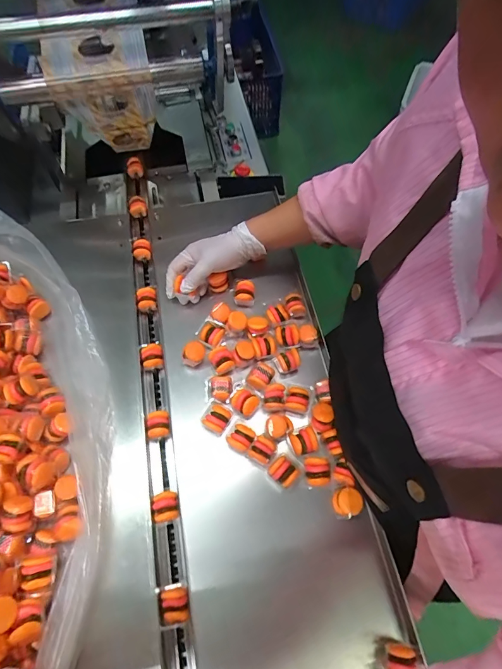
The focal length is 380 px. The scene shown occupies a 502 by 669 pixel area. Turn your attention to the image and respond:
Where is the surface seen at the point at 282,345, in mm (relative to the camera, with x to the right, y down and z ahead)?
(46, 16, 548)

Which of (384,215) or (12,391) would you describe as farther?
(12,391)

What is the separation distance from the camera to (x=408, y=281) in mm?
292

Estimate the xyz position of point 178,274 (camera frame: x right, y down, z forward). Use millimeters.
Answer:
(-110, -92, 576)

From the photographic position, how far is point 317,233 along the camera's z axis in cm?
52.6

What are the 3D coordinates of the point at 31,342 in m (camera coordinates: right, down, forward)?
(-0.299, 0.011, 0.515)

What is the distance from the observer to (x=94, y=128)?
65.2 centimetres

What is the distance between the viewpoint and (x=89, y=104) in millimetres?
592

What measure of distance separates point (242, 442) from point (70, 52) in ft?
1.954

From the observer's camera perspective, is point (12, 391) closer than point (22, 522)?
No

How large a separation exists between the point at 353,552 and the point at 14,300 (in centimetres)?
56.0

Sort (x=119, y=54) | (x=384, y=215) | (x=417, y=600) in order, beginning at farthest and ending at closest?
(x=119, y=54) → (x=417, y=600) → (x=384, y=215)

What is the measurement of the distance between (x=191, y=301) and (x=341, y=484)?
0.335 meters

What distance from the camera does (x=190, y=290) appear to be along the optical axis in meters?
0.555

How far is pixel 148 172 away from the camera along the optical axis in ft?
2.402

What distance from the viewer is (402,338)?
0.293m

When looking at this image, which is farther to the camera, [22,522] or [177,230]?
[177,230]

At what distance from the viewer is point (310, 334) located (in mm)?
539

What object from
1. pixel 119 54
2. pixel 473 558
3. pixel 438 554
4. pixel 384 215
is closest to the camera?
pixel 473 558

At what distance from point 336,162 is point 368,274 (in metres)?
2.469

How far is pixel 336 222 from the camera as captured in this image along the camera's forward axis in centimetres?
50.6

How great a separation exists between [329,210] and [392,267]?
0.726ft

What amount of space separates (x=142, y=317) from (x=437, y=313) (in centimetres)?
45.7
